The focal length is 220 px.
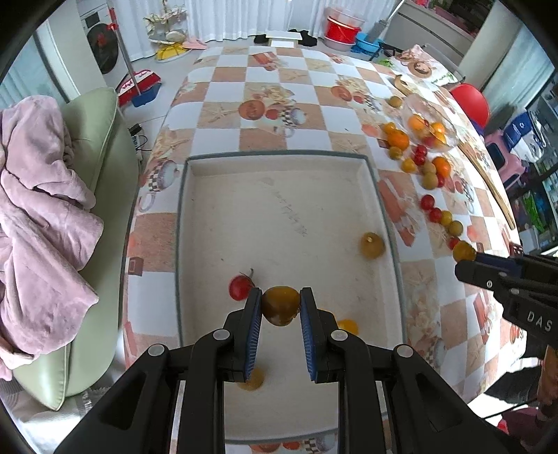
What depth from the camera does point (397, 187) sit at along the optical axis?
26.7 cm

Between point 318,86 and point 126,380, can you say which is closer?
point 126,380

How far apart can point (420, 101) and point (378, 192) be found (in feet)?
0.927

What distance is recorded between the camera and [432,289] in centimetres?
22.5

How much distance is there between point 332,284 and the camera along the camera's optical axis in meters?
0.213

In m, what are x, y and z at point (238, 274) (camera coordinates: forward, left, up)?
(0.208, 0.042, -0.035)

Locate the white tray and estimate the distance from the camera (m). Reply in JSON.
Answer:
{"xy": [286, 157], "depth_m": 0.229}

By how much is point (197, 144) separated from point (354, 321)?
0.937ft

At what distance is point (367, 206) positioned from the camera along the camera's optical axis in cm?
24.3

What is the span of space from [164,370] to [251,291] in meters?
0.065

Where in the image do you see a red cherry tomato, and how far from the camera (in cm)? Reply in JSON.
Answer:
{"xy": [241, 287], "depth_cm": 18.6}

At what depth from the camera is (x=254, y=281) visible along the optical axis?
207mm

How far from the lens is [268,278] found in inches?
8.24

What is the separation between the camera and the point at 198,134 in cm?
25.7

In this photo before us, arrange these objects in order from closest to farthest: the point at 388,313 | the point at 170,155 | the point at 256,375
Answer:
the point at 256,375 → the point at 388,313 → the point at 170,155

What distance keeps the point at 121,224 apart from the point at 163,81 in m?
1.299

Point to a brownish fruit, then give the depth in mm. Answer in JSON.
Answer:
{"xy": [372, 245], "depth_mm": 210}

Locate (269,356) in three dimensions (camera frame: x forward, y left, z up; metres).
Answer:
(0.186, 0.011, -0.114)

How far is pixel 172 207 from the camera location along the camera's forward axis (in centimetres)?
22.0

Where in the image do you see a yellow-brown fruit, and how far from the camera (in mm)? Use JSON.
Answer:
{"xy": [281, 306], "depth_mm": 111}

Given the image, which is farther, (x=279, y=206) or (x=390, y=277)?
(x=279, y=206)

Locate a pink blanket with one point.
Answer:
[42,210]
